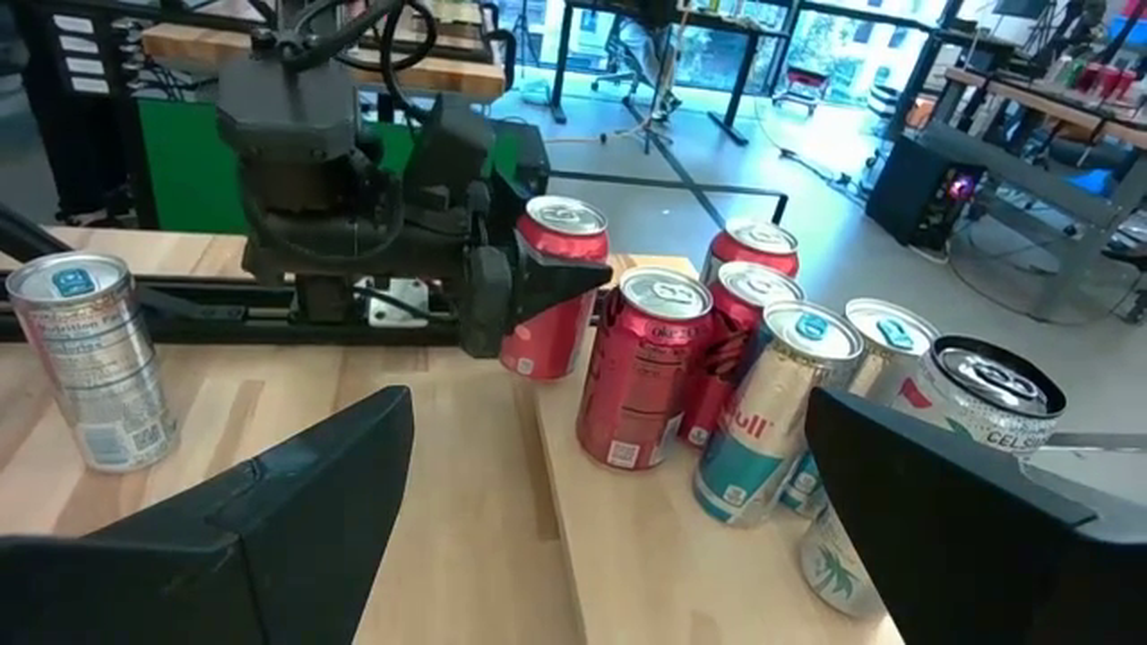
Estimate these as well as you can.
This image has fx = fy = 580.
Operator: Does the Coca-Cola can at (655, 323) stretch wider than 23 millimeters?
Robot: yes
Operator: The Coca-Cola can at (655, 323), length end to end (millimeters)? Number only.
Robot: 126
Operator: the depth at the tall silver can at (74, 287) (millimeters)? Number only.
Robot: 308
